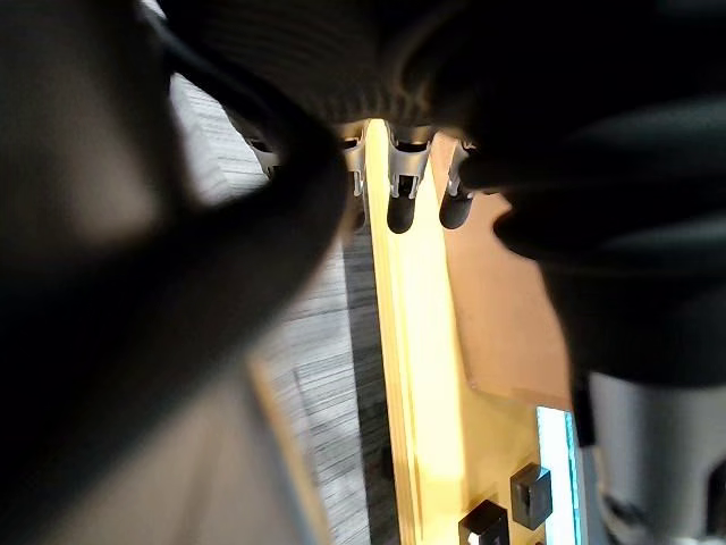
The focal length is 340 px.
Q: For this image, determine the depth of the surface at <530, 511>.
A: About 30.5 inches
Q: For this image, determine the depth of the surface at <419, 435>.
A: About 24.6 inches
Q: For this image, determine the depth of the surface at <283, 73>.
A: About 2.6 inches
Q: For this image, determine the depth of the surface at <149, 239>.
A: About 2.5 inches
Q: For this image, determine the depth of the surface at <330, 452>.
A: About 28.9 inches
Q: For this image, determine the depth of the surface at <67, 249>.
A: About 2.2 inches
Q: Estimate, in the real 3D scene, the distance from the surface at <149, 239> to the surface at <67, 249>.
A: About 0.5 inches
